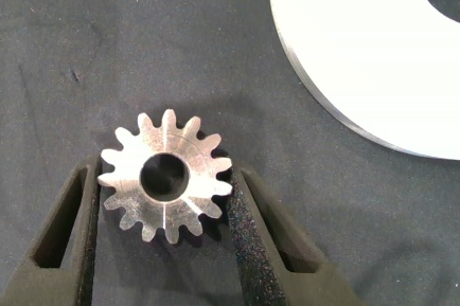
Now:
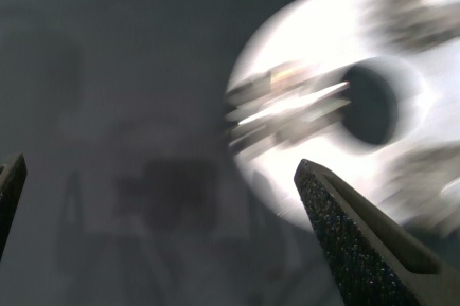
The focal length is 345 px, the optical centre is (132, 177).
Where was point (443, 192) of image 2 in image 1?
out of view
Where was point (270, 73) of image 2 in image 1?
out of view
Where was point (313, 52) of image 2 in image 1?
out of view
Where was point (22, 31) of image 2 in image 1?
out of view
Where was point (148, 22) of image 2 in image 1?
out of view
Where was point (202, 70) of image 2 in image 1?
out of view
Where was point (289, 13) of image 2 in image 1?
out of view
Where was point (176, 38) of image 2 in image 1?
out of view
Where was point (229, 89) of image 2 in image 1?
out of view
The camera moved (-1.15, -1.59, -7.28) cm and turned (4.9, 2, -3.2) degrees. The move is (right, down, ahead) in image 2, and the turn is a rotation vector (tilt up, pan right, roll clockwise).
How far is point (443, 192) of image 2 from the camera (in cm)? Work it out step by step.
Match in image 1: out of view, so can't triangulate
Estimated depth ≈ 19.3 cm
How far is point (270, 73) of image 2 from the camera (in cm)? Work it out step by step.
Match in image 1: out of view, so can't triangulate
Estimated depth ≈ 19.8 cm
